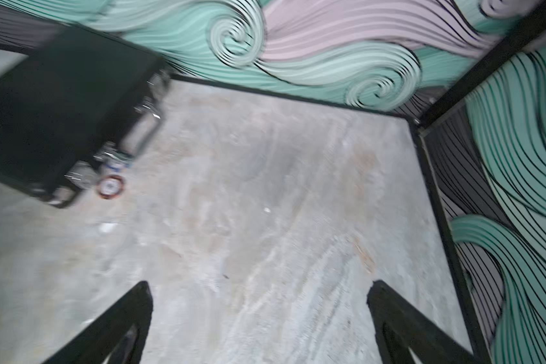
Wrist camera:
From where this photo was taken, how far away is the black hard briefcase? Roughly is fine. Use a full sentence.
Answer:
The estimated depth of the black hard briefcase from the camera is 13 in.
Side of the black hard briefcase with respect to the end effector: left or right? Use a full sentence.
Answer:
To line up with the black hard briefcase, the gripper must shift left.
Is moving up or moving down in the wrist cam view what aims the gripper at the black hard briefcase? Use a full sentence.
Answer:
For the fingers to point right at the black hard briefcase, the wrist-cam view says move up.
